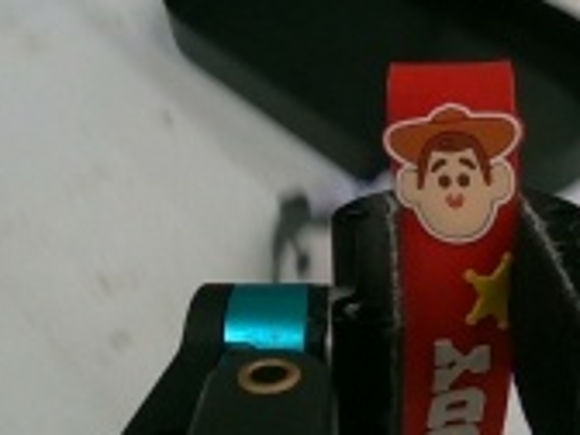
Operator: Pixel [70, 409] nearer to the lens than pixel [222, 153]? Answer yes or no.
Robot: yes
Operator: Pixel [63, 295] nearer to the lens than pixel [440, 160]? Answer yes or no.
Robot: no
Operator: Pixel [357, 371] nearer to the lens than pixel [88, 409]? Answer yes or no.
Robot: yes
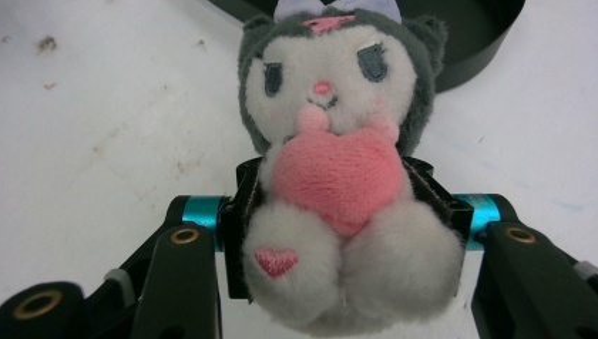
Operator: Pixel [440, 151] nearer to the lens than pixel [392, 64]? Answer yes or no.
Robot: no
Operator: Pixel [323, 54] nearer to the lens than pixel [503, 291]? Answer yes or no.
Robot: no
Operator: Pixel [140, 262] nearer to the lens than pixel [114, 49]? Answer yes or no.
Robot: yes
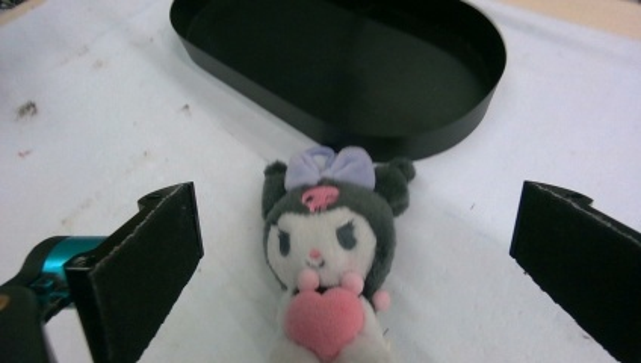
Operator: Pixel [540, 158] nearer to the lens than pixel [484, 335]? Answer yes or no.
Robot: no
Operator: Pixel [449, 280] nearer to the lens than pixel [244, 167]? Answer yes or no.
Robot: yes
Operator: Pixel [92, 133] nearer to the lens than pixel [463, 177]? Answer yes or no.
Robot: no
